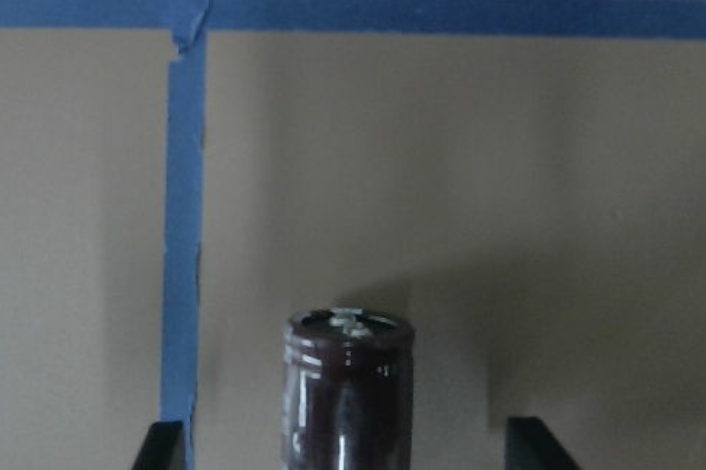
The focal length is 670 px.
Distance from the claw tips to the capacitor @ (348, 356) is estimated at 1.1 inches.
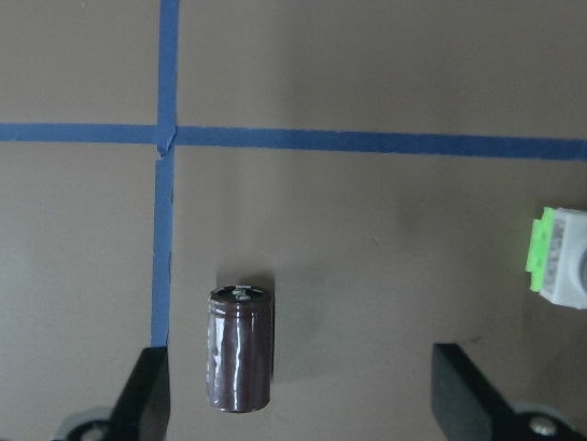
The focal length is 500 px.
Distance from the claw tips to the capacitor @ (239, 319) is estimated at 2.7 inches.
